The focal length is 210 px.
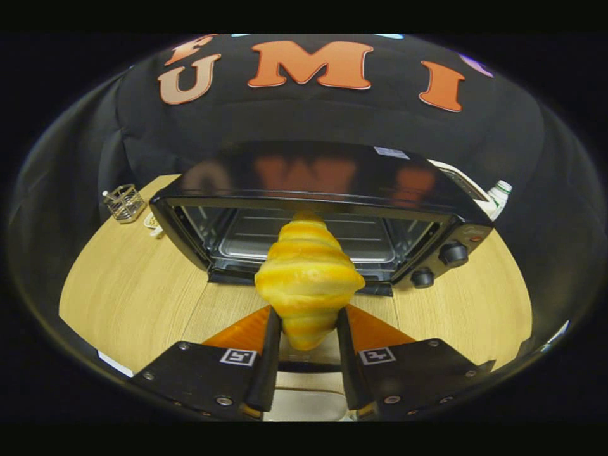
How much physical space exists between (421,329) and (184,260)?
45.6cm

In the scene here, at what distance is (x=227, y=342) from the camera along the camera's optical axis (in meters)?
0.084

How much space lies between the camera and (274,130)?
67.1 centimetres

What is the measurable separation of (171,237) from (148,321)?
0.679ft

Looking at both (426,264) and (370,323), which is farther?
(426,264)

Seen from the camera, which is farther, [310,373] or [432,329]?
[432,329]

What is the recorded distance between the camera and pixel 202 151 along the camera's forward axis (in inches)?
30.10

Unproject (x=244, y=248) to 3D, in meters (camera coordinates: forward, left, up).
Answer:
(0.293, 0.087, -0.034)

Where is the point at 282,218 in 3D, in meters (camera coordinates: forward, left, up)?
(0.358, 0.037, 0.018)

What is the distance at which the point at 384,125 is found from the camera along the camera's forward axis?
23.22 inches

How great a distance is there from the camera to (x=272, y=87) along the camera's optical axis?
0.536m

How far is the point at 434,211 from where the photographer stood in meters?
0.158

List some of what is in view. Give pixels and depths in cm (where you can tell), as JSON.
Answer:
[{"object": "croissant", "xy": [308, 278]}, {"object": "open toaster oven", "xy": [335, 189]}, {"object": "rack", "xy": [366, 237], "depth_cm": 32.1}]

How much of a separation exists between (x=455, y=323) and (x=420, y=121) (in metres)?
0.700

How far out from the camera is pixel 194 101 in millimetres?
575

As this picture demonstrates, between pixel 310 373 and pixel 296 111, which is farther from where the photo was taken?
pixel 296 111

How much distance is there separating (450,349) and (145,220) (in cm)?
63.1

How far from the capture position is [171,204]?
18.3 cm
